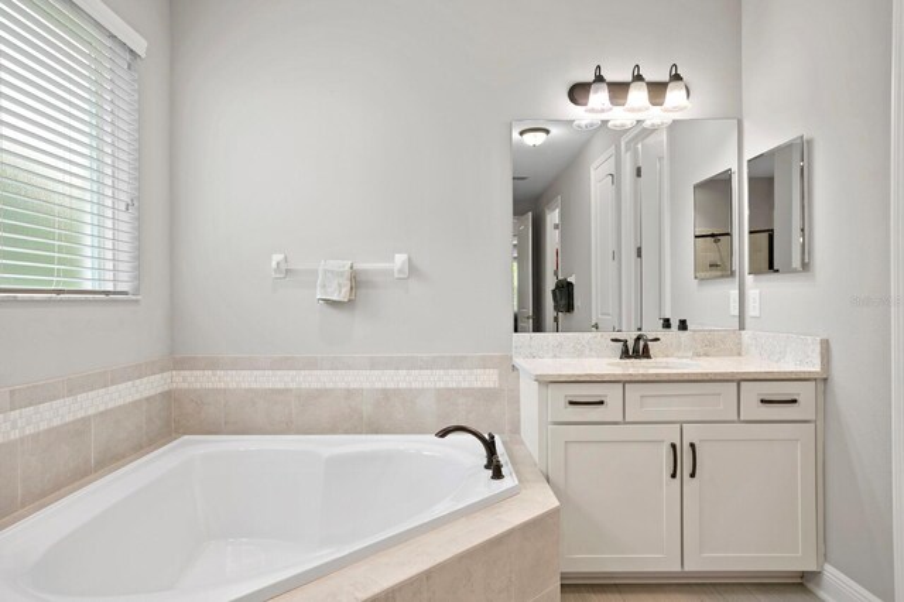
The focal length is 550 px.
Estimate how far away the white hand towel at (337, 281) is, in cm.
252.9
